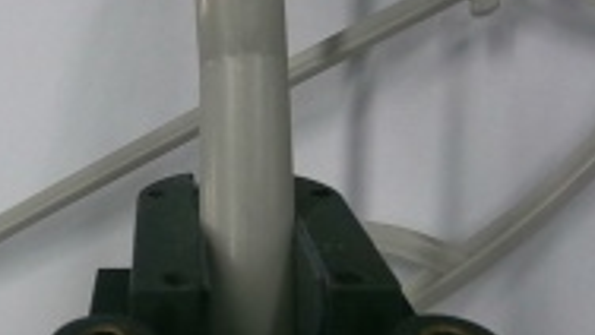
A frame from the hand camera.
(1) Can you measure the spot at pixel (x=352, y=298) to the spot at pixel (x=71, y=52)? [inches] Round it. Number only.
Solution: 10
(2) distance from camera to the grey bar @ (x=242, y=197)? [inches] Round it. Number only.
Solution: 4
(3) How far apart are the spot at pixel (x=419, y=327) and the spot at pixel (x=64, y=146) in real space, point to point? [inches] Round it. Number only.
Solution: 9
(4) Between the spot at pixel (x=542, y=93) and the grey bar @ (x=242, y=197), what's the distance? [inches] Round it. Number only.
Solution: 7
